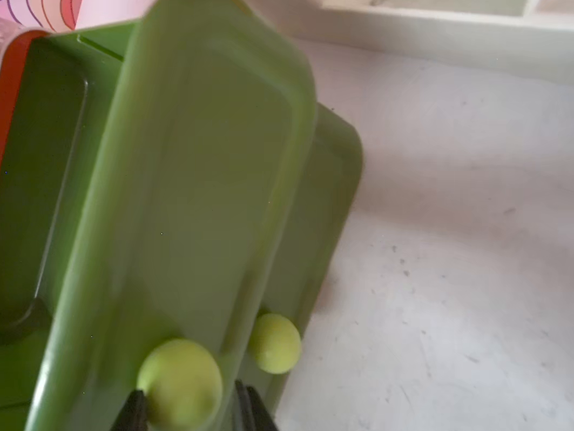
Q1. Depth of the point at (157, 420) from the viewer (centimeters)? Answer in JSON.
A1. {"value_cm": 8.8}

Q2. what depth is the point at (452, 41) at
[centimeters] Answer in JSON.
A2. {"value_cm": 16.1}

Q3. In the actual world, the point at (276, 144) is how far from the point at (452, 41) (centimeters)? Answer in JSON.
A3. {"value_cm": 9.6}

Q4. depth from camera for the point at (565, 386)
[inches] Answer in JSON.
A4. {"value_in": 5.9}

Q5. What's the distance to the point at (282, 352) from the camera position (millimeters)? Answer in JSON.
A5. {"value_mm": 166}

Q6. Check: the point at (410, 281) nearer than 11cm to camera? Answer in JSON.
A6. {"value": false}

